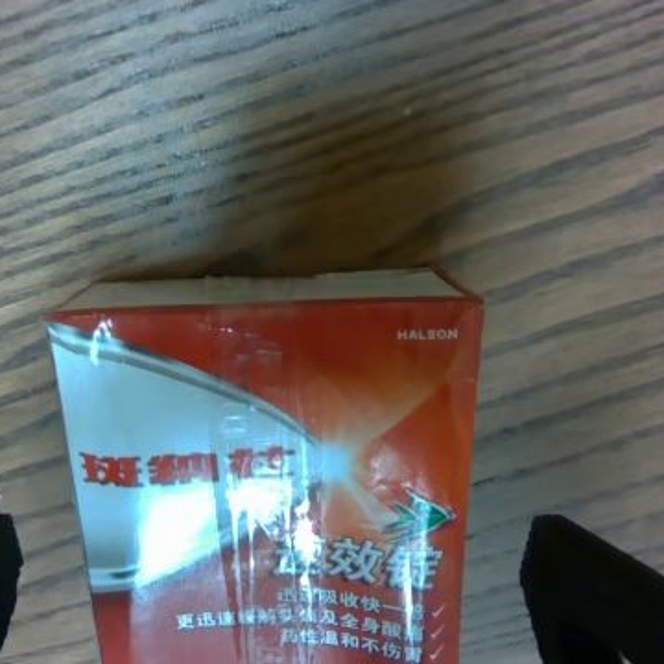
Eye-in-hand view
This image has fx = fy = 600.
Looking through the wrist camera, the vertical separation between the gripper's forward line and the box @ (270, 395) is 2 centimetres up.
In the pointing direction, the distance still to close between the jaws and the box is 1 centimetre.
